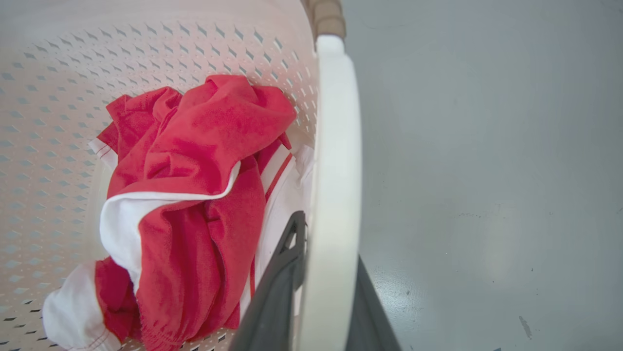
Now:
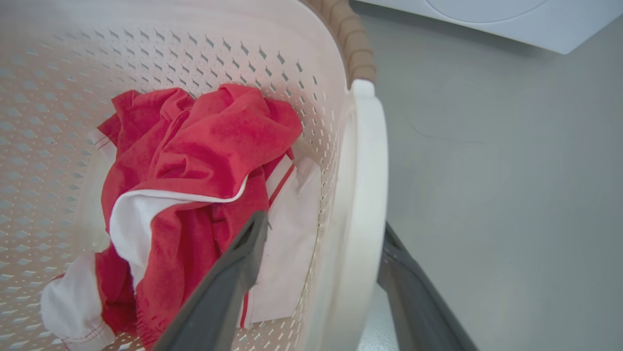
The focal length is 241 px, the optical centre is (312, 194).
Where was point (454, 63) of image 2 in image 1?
out of view
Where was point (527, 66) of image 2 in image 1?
out of view
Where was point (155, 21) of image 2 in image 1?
out of view
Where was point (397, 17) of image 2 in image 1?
out of view
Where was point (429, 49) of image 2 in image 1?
out of view
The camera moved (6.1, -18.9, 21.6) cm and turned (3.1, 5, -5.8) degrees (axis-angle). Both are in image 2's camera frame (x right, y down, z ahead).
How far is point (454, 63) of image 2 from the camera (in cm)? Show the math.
Match in image 1: out of view, so can't triangulate
Depth ≈ 23.5 cm
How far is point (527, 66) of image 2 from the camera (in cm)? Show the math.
Match in image 1: out of view, so can't triangulate
Depth ≈ 22.2 cm
